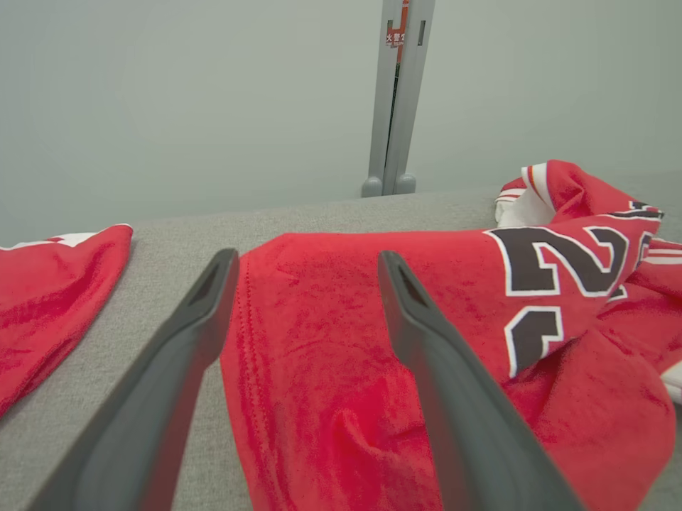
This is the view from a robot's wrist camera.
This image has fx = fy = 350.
quick q: the garment at <339, 340> under 200 mm from the cam?
=> Yes.
Which is the more distant of the point at <305, 322> and the point at <288, 122>? Tell me briefly.
=> The point at <288, 122> is the more distant one.
Is the point at <104, 372> nearer the camera than the point at <279, 274>, or is it the reverse? Tell me briefly.
=> Going with the point at <279, 274>.
